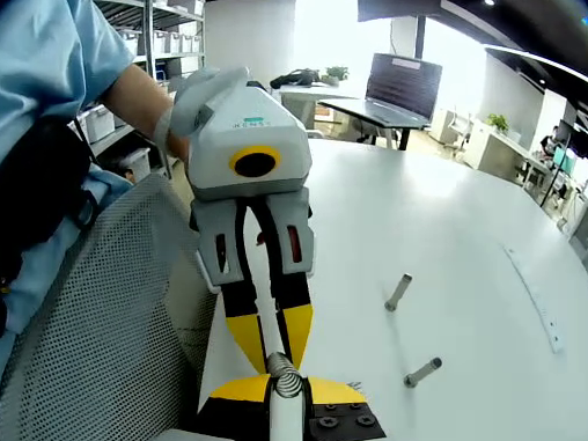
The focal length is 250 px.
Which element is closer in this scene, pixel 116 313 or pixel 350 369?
pixel 116 313

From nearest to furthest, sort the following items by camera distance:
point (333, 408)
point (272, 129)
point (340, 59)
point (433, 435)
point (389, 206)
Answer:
1. point (333, 408)
2. point (272, 129)
3. point (433, 435)
4. point (389, 206)
5. point (340, 59)

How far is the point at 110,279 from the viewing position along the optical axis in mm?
189

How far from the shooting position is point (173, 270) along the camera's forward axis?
0.282 m

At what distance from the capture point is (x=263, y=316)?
26.6 centimetres

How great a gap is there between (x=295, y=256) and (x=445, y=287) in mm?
284

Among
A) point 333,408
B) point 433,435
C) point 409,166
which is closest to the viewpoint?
point 333,408

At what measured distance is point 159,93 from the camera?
0.773 feet

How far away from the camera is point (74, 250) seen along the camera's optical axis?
155 mm

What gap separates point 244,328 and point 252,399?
0.073 metres

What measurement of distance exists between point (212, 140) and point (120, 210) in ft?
0.577

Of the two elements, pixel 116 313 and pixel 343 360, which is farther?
pixel 343 360

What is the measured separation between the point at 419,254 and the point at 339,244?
0.459 ft

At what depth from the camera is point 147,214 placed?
0.250m

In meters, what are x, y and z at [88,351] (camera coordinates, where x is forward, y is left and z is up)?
(0.137, 0.183, -0.107)

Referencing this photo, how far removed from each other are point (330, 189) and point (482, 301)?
1.190 ft

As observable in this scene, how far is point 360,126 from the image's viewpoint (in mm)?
2442

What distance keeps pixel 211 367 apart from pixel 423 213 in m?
0.473

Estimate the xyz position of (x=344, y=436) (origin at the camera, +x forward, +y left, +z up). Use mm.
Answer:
(52, -17, -65)

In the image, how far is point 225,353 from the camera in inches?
8.79

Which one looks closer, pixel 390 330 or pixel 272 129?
pixel 272 129

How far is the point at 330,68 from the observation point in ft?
10.151

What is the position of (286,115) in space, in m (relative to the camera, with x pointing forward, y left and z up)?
(0.123, 0.003, 0.057)
